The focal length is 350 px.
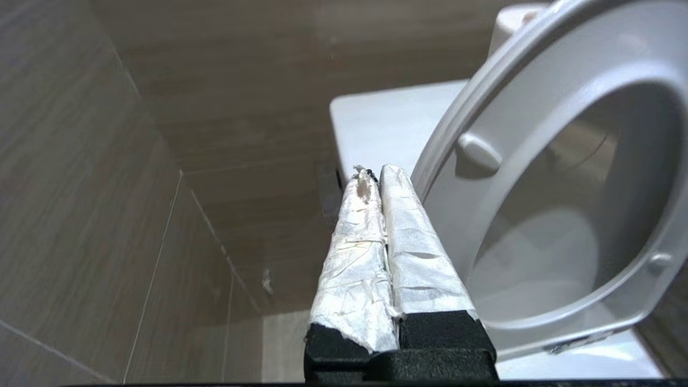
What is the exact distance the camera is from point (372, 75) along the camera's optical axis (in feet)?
1.83

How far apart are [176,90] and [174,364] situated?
40.4cm

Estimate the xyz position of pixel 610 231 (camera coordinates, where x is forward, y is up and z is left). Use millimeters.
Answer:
(393, -37, -301)

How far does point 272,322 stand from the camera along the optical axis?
3.327ft

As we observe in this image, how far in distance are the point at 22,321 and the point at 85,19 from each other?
360mm

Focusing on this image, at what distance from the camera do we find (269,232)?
76.6cm

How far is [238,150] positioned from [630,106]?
0.53 m

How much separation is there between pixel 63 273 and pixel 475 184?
1.260ft

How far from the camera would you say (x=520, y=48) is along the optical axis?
230 millimetres

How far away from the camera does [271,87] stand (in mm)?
538

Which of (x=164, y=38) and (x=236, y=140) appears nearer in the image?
(x=164, y=38)

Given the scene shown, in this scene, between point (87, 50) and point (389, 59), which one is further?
point (389, 59)

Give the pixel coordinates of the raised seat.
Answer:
[537,162]

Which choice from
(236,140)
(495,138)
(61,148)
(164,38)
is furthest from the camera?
(236,140)

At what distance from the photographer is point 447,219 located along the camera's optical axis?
30.5 cm

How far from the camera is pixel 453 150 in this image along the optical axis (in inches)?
10.55

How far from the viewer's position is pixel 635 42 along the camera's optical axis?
0.24m

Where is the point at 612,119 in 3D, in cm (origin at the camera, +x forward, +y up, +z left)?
(29.5, 6.8, -22.8)
